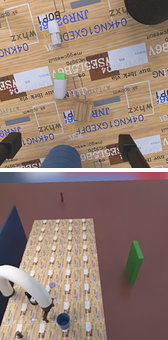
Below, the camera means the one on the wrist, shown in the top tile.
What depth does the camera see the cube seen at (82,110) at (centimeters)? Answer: 19.8 cm, roughly.
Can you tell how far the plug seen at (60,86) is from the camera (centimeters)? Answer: The camera is 20.2 cm from the plug seen at (60,86).
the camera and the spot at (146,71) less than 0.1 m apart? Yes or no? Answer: no
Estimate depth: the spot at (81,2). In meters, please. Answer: The depth is 0.200 m.
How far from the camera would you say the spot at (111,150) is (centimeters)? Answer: I'd estimate 23.7 cm.
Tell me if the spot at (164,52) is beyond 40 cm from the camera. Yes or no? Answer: no
